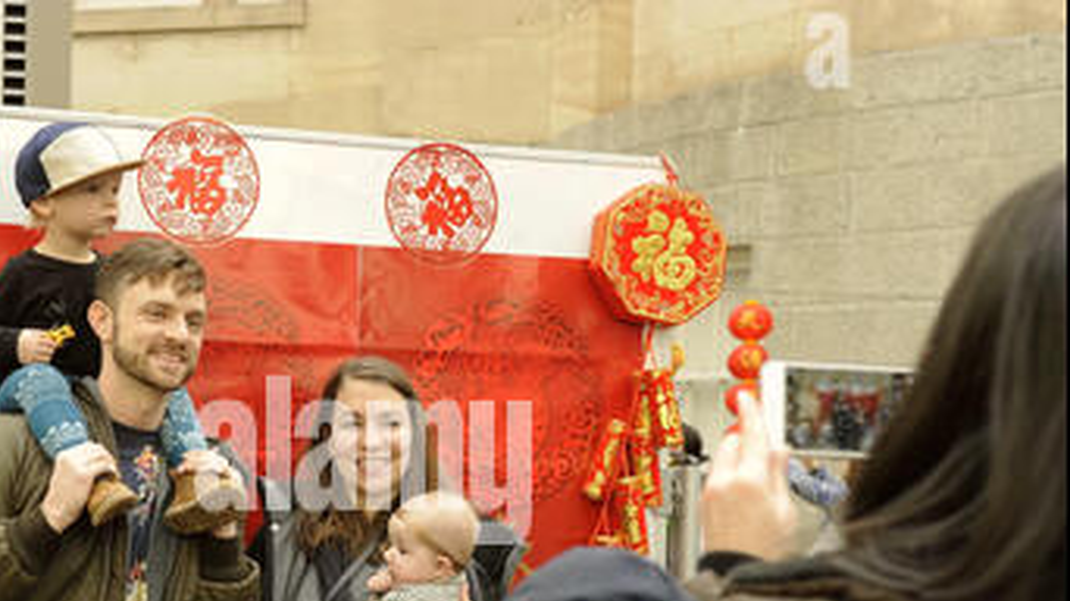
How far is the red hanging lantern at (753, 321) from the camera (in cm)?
334.0
